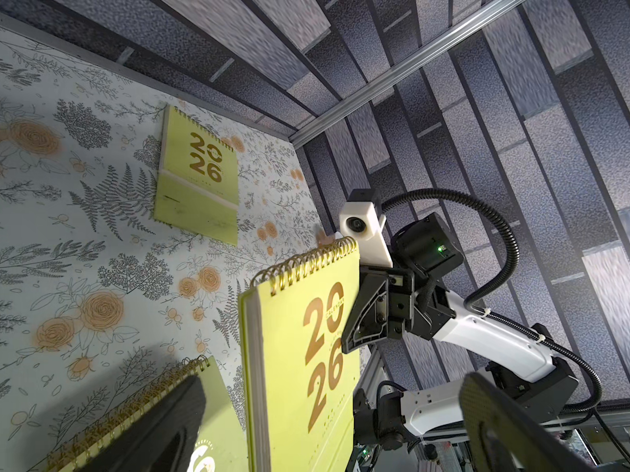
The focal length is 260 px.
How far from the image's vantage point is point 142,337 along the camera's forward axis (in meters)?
0.33

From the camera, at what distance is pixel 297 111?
81.7 cm

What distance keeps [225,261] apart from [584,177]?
86.6 cm

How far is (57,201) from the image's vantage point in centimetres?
30.9

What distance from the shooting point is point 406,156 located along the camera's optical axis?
0.81m

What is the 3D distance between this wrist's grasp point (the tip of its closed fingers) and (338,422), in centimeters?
16.7

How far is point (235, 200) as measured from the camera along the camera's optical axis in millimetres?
539

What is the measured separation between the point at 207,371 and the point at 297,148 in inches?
30.70

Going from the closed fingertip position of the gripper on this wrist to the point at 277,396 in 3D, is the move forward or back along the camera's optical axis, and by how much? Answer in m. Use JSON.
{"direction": "forward", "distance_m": 0.044}

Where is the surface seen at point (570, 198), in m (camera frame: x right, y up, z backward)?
(0.657, 0.091, -0.641)

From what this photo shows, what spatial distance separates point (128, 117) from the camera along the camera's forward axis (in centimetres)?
41.9

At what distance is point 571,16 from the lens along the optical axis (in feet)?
2.01

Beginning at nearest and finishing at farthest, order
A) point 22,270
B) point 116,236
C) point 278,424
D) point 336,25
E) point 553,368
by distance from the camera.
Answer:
point 278,424, point 22,270, point 116,236, point 553,368, point 336,25

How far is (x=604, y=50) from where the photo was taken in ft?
1.93

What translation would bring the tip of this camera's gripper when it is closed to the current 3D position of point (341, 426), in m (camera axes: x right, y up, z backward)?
(0.019, -0.109, -0.141)

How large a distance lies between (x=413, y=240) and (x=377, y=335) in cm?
12.7

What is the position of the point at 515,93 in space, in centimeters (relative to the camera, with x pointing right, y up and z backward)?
(53.6, 35.8, -67.4)

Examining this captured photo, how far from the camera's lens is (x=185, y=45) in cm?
48.4

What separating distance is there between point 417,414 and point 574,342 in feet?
1.67

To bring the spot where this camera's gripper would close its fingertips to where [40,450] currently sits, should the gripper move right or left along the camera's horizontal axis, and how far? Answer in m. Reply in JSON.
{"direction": "left", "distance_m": 0.237}

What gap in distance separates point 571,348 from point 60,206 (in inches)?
42.46

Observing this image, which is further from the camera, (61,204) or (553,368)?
(553,368)

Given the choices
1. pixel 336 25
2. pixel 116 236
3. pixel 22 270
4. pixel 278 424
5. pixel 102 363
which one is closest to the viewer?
pixel 278 424

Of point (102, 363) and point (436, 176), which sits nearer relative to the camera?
point (102, 363)

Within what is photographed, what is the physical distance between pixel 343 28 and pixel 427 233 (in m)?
0.51

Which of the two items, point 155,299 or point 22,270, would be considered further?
point 155,299

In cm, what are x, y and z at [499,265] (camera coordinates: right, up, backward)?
(52.6, -7.9, -72.5)
